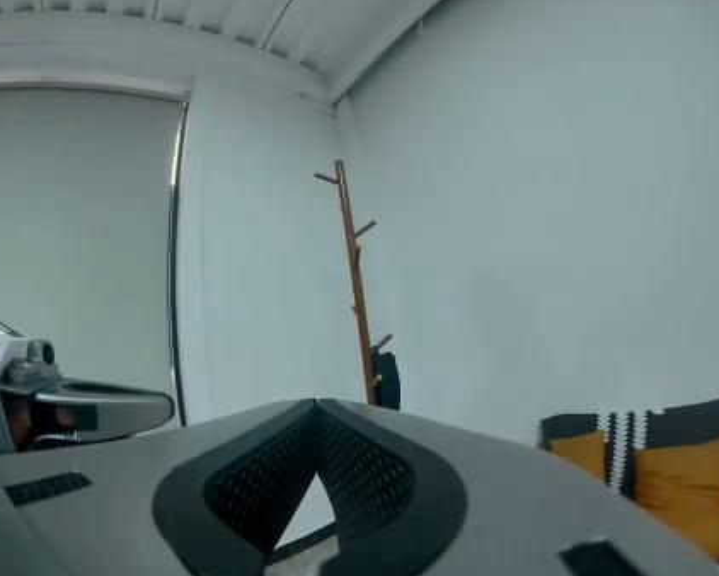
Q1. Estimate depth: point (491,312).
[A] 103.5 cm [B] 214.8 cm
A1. A

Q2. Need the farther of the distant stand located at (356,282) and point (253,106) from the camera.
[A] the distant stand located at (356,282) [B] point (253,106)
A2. B

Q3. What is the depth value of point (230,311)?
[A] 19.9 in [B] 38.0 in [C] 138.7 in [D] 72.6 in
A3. B

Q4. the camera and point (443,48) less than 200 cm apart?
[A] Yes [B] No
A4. A

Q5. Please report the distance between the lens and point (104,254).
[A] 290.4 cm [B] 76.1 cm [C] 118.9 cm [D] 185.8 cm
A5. B

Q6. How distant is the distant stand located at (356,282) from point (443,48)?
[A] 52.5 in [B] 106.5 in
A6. A

